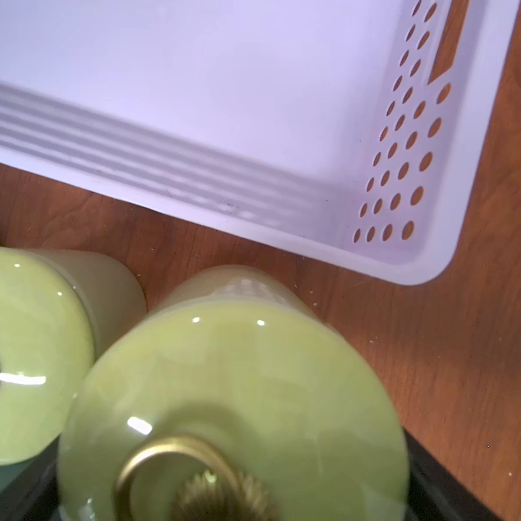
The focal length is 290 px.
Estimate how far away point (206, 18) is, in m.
0.194
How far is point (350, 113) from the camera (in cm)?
19.6
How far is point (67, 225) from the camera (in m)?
0.194
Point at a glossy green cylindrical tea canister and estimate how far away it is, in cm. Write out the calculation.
Position in the image: (233, 413)
Opposite edges: (77, 393), (386, 393)
Apparent size = 386 - 77 = 309 px
Actual size ≈ 6.8 cm
Distance = focal length × actual size / apparent size = 290 × 6.8 / 309 = 6.4 cm
